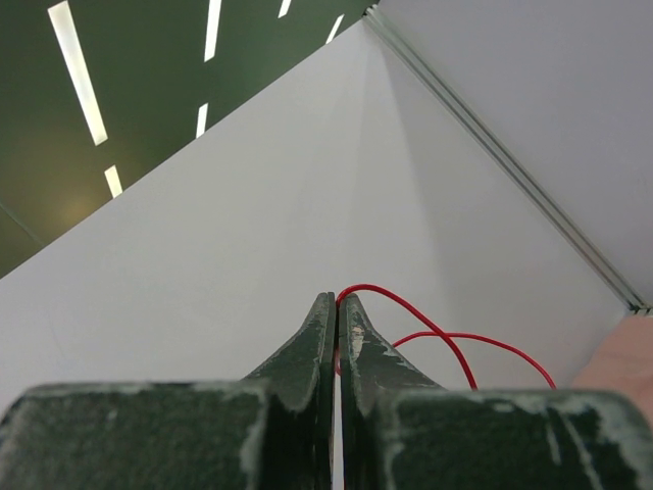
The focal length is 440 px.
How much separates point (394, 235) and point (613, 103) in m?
0.470

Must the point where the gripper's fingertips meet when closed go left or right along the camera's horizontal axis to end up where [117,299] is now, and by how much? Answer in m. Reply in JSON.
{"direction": "left", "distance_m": 0.335}

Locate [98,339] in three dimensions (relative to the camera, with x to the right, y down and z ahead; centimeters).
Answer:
(-35.0, 14.5, 68.8)

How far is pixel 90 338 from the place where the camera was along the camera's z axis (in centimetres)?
68.5

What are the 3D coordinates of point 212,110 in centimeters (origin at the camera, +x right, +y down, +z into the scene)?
(-83.3, -98.7, 327.1)

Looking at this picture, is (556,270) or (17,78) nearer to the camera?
(556,270)

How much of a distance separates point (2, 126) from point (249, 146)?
1.940 metres

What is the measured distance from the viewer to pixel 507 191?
1013mm

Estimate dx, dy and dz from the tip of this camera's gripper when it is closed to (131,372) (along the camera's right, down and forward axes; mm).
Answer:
(-306, 177, 541)

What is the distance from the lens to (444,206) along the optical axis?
0.949 metres

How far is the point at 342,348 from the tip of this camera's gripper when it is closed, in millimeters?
52

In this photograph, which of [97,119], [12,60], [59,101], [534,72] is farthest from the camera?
[97,119]

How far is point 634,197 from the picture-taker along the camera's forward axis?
86.9 cm

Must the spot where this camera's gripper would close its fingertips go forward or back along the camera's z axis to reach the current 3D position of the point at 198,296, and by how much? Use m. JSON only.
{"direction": "forward", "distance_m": 0.600}

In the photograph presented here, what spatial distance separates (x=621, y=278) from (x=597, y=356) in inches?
8.87

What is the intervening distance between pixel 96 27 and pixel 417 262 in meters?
2.085

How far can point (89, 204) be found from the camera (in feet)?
9.718

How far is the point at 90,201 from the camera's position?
2943mm

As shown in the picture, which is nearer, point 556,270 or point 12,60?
point 556,270

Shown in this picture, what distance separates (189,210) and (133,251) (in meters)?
0.114

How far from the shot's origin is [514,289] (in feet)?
3.112

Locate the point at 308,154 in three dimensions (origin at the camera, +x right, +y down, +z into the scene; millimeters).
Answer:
(-35, -180, 881)

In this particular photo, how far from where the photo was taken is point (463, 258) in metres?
0.930

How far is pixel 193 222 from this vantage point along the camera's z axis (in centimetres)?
77.8

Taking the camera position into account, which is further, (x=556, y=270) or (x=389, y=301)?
(x=556, y=270)

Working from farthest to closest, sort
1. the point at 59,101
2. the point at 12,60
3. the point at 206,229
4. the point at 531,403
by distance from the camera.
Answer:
the point at 59,101 → the point at 12,60 → the point at 206,229 → the point at 531,403

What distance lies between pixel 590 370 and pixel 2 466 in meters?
1.082
